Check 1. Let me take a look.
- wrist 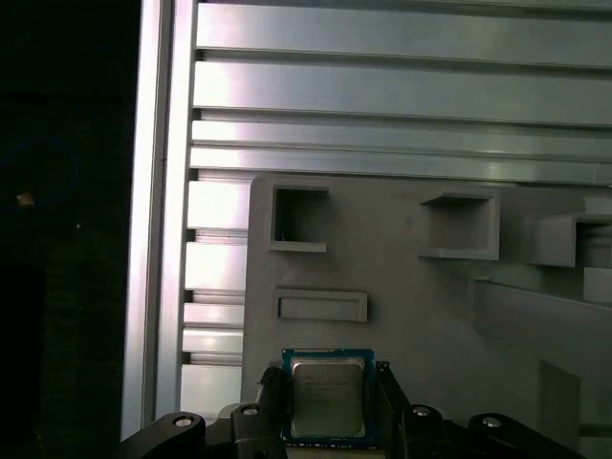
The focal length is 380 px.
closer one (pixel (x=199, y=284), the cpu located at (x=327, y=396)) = The cpu located at (x=327, y=396).
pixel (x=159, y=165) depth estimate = 24.9 cm.
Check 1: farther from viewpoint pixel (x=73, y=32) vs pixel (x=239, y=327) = Pixel (x=73, y=32).
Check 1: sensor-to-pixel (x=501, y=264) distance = 24.2 cm.
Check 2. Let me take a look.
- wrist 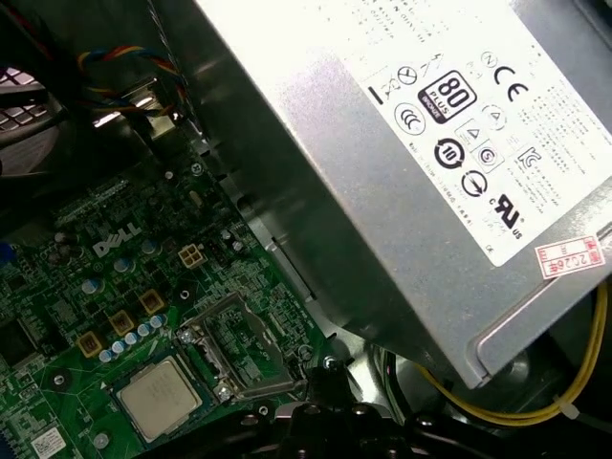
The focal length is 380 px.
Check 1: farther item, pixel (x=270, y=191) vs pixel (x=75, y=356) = Pixel (x=75, y=356).
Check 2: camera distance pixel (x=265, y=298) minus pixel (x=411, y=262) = 13.5 cm.
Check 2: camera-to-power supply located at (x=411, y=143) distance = 8.0 cm.
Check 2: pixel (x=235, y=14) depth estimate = 8.0 cm.
